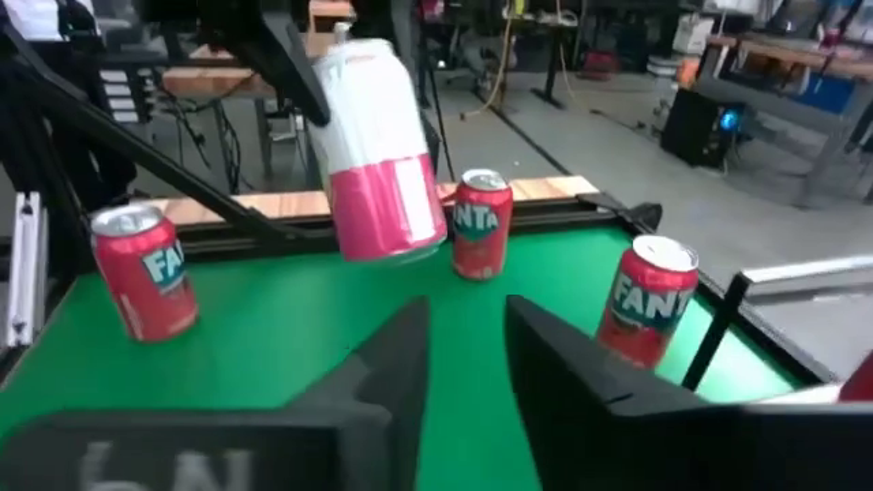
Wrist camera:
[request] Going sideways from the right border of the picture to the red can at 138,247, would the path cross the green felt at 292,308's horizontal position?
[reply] yes
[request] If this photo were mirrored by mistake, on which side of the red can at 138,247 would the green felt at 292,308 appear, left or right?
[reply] left
